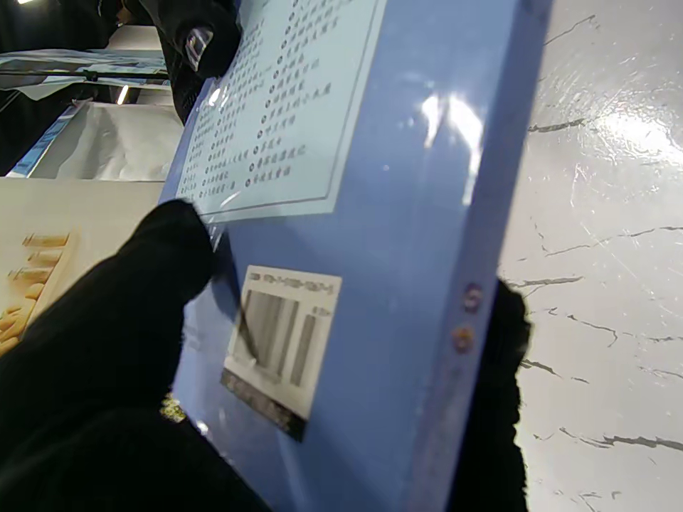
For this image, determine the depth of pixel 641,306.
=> 20.6 centimeters, roughly.
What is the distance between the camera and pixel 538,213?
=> I'd estimate 26.0 centimeters.
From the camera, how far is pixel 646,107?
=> Maybe 20.2 centimeters.
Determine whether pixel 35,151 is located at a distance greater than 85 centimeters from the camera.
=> yes
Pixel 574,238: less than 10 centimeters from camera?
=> no
